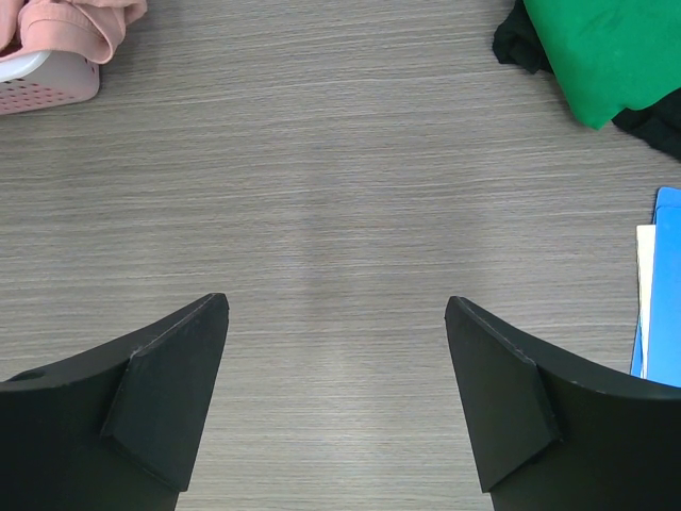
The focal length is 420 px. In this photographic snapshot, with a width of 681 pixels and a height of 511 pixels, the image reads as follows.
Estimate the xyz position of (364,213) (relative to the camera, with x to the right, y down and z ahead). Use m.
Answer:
(0.019, -0.035, 0.353)

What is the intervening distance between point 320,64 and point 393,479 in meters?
0.356

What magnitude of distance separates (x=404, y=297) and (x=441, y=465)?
0.439 ft

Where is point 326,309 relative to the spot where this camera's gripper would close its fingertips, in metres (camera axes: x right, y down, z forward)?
(-0.010, 0.027, 0.197)

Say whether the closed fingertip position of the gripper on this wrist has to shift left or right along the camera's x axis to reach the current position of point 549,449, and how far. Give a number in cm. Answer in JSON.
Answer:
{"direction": "right", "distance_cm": 4.2}

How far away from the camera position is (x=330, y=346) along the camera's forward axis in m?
0.342

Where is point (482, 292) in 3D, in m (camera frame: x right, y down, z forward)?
(0.114, 0.030, 0.337)

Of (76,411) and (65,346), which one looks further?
(65,346)

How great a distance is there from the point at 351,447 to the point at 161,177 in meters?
0.284

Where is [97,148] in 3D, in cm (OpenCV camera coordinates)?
(-22.6, -9.8, 38.2)

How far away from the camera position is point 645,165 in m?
0.337

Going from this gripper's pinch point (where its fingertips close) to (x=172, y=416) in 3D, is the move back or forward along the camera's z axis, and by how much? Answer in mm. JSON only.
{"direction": "back", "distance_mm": 45}

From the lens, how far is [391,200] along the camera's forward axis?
35.2 cm

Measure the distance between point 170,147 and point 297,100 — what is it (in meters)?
0.122

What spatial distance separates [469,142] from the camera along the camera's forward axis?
0.352 metres

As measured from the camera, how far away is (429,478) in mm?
324

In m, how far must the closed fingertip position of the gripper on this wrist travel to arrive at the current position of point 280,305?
0.208

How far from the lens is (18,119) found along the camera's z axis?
0.393 metres

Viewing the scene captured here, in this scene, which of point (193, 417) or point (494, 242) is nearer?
point (193, 417)

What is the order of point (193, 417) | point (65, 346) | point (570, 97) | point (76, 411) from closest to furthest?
point (76, 411) → point (193, 417) → point (570, 97) → point (65, 346)

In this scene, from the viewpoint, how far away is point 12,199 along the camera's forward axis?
0.384 meters

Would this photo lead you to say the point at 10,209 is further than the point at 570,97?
Yes

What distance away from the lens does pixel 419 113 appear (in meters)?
0.359

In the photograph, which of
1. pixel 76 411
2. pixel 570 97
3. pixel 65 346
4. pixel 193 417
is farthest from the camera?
pixel 65 346

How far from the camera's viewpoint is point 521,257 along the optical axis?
1.107 feet

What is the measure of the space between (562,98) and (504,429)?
34.0cm

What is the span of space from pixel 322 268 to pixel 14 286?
28.2 cm
